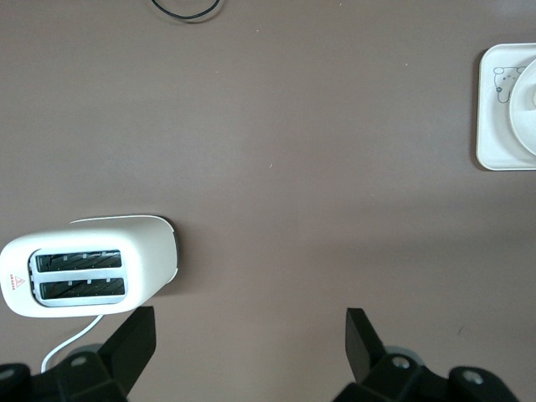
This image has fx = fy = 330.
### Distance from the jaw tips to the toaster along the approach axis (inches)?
12.3 inches

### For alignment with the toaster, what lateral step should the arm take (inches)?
10.4 inches left

